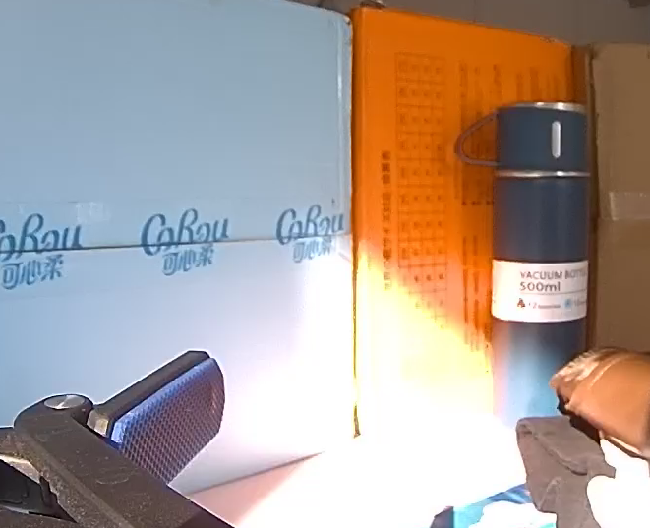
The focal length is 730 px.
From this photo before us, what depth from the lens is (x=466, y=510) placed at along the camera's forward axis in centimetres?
35.8

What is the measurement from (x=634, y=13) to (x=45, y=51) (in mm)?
6207

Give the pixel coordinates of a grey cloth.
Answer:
(549, 468)

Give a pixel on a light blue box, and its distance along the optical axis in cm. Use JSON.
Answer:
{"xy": [0, 209], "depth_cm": 31.0}

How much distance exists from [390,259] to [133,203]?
0.19 meters

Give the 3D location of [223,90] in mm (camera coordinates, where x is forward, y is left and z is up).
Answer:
(390, 57, 92)

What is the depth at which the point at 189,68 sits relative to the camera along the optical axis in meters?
0.37

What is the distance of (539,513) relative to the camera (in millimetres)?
342

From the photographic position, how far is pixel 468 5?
4.84 metres

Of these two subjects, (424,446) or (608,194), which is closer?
(424,446)

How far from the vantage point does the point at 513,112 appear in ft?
1.50

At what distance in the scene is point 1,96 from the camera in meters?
0.31

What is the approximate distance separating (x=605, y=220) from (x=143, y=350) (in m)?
0.35

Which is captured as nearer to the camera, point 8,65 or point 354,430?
point 8,65

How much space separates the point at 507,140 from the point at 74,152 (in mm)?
274

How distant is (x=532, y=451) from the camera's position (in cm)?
41.9

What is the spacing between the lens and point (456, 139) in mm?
496

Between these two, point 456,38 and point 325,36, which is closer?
point 325,36

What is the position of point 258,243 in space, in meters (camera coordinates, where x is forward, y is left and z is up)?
(0.410, 0.037, 0.011)
